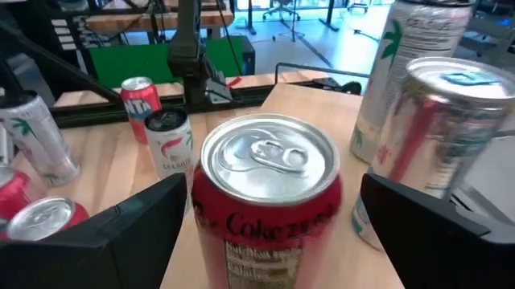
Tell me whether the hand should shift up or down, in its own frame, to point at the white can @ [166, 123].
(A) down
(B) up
A
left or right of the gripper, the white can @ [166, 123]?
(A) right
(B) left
B
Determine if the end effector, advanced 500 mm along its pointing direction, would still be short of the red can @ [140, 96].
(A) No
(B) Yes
A
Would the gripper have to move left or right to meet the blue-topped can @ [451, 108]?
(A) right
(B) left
A
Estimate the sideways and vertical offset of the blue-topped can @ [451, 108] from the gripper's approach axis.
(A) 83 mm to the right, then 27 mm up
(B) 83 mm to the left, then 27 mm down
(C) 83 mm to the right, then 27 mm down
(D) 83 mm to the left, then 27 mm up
A
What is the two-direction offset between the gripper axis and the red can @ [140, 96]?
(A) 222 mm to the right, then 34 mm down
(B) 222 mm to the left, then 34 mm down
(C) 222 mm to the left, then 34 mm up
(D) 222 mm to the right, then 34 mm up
B
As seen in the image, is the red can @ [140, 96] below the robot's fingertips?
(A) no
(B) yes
A
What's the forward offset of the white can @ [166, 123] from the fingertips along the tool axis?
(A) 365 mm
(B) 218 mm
B
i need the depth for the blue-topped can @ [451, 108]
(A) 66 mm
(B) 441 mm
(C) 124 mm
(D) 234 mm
C
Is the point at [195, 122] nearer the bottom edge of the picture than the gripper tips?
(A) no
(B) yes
A
